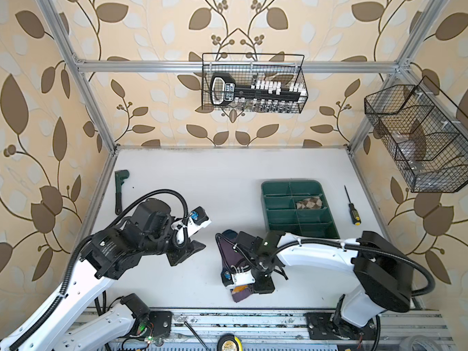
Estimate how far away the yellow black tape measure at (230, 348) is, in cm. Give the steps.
Actual span ≈ 7.1 cm
Opposite edges: (217, 349), (243, 347)
Span in pixels = √((243 - 217)² + (349 - 347)²) = 26 px
Focal length ≈ 250 px
Distance from the camera = focal length · actual span / span in pixels = 250 · 7.1 / 26 = 68.3 cm
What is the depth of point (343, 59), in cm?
92.4
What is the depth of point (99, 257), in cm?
44.2
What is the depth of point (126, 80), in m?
1.001
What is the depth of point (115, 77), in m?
0.986
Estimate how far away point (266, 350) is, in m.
0.714
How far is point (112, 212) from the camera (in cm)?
100.2
